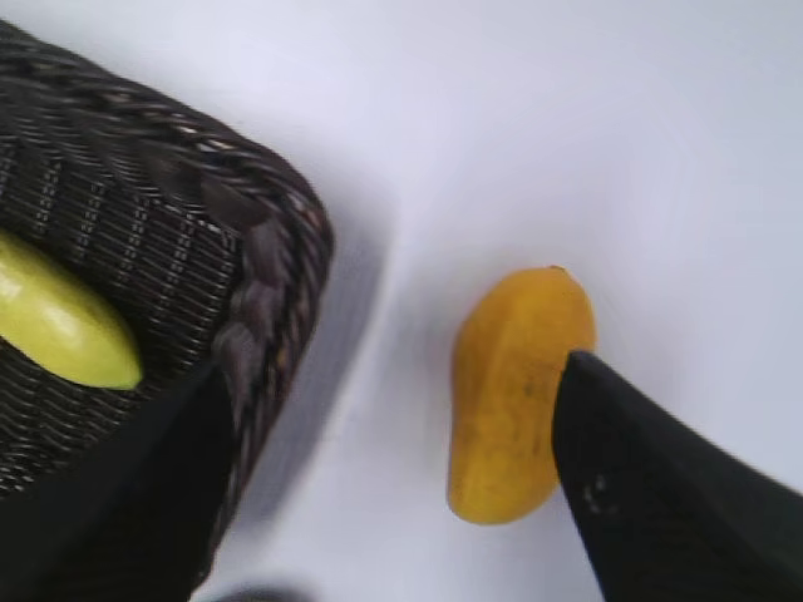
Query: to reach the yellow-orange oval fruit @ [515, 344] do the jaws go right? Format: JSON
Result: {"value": true}
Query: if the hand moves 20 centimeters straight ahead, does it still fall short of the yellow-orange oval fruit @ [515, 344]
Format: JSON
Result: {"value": false}
